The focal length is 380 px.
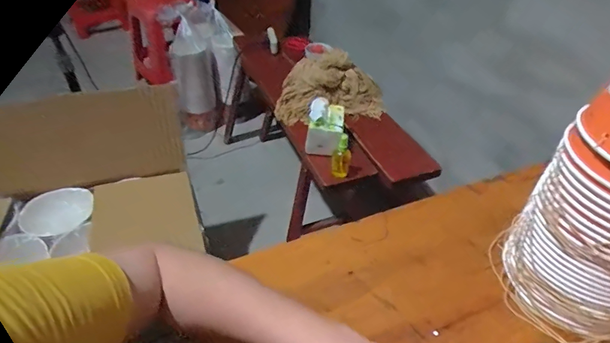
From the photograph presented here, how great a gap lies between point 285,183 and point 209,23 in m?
0.87

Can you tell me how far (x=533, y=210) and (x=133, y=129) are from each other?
0.86 meters

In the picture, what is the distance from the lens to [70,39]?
1221 millimetres

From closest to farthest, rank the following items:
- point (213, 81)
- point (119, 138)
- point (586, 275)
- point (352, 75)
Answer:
point (586, 275) → point (119, 138) → point (352, 75) → point (213, 81)

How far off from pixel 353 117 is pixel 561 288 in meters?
0.85

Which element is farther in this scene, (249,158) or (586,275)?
(249,158)

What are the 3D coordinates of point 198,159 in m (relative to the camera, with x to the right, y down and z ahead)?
(-0.488, -0.056, 1.751)

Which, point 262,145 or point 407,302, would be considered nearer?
point 407,302

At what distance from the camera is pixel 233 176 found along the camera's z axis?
178.9cm

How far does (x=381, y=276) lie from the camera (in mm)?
518

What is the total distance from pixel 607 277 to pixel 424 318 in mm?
210

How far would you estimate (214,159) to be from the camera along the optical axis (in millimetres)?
1793

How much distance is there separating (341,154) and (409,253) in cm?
46.7

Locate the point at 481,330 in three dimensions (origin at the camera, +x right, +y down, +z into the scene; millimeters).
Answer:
(220, 199, 479)

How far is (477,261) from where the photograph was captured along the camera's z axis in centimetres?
55.1

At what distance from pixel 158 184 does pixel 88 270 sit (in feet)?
2.64

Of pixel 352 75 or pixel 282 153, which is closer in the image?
pixel 352 75

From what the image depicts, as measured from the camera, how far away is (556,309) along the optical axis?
0.48 meters

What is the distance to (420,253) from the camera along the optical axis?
0.55 metres

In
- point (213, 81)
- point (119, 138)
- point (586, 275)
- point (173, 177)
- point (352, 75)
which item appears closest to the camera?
point (586, 275)

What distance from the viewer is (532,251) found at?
482 millimetres

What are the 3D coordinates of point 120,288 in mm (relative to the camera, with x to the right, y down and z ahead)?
(-143, 91, 297)

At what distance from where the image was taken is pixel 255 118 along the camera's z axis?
6.293 feet
